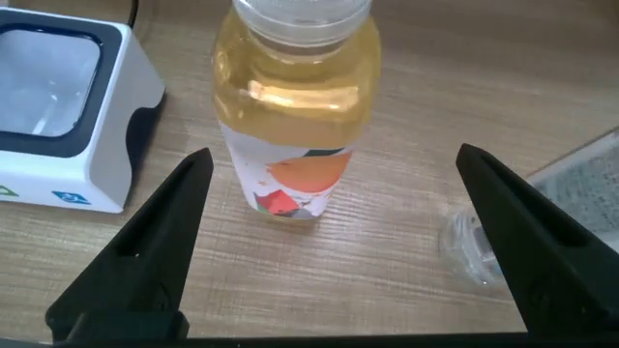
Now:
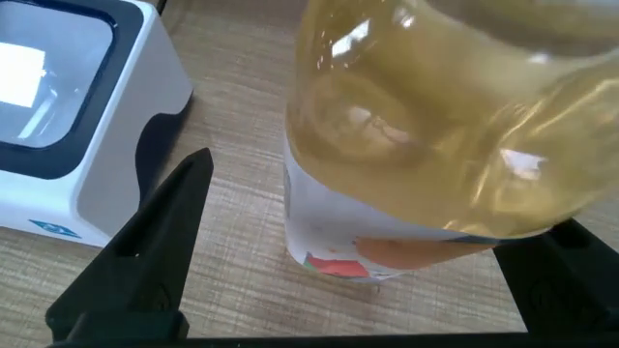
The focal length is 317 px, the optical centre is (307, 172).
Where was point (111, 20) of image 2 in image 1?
[98, 40]
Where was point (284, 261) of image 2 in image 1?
[247, 212]
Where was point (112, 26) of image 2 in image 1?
[99, 45]
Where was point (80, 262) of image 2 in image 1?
[91, 225]
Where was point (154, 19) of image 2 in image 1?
[130, 37]
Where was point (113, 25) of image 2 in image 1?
[100, 44]
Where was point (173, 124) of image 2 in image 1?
[152, 115]
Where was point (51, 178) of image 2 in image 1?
[68, 156]
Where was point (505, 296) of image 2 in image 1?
[413, 224]
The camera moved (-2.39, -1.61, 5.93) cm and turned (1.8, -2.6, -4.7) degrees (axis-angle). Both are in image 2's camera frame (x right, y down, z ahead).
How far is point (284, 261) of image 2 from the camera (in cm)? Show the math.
Same point in image 1: (247, 212)
Lens distortion: small
Corrected for the turn = (247, 212) rotated by (-1.8, 2.6, 4.7) degrees = (258, 217)
Parallax in y = 217 - 261 = -44 px
Pixels from centre = 217 - 172 = 45 px
Depth = (focal length × move down - pixels from centre × move ahead) / parallax = (317 × (-1.61) - 45 × 5.93) / (-44) = (-510.37 - 266.85) / (-44) = -777.22 / (-44) = 17.7 cm
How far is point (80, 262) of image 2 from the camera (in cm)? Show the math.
Same point in image 1: (91, 225)
Lens distortion: small
Corrected for the turn = (91, 225) rotated by (-1.8, 2.6, 4.7) degrees = (107, 217)
Parallax in y = 217 - 262 = -45 px
Pixels from centre = 217 - 172 = 45 px
Depth = (focal length × move down - pixels from centre × move ahead) / parallax = (317 × (-1.61) - 45 × 5.93) / (-45) = (-510.37 - 266.85) / (-45) = -777.22 / (-45) = 17.3 cm
